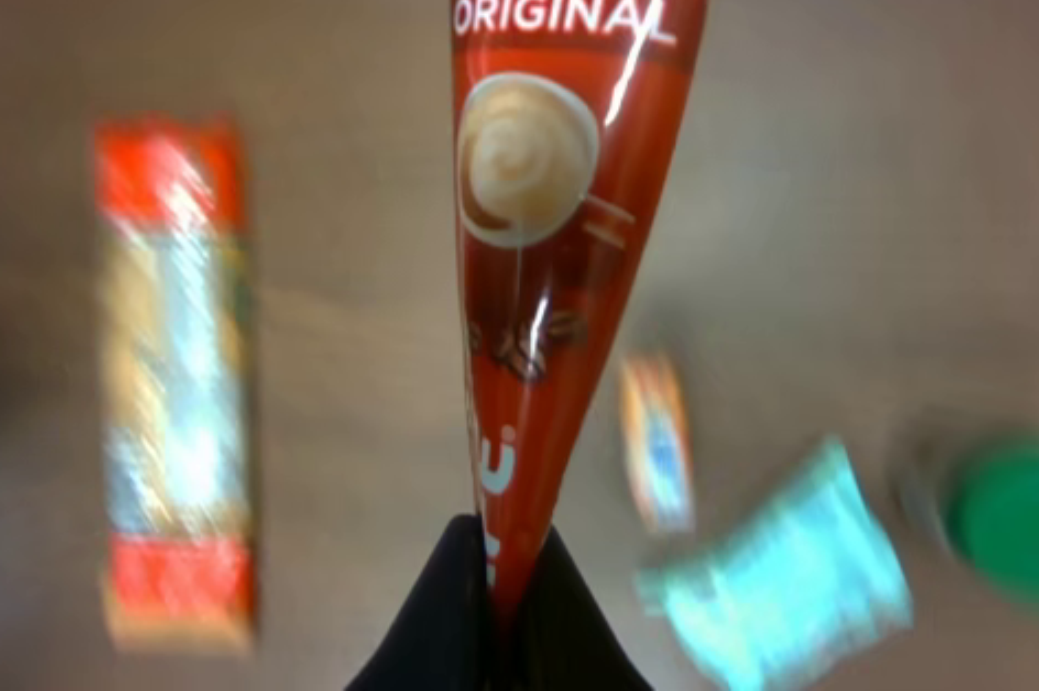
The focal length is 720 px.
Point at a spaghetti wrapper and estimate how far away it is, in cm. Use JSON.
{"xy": [168, 163], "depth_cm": 40.8}
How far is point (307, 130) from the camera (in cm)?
42.7
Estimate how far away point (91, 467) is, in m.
0.453
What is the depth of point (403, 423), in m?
0.418
